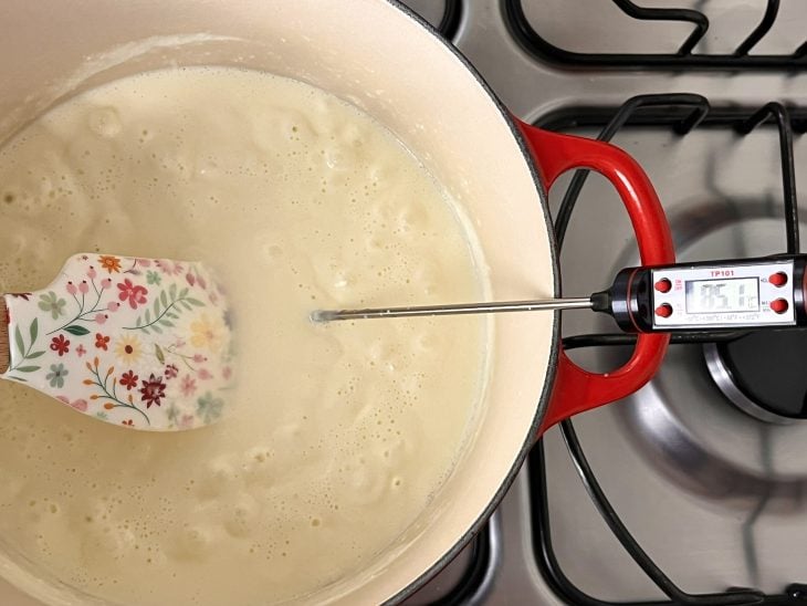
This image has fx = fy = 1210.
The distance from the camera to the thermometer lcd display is 388 millimeters.
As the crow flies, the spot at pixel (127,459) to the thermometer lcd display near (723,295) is 263 millimeters.
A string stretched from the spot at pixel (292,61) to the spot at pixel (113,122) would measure 85 millimeters.
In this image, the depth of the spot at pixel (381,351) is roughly 535 millimeters.
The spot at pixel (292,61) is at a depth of 541 millimeters.
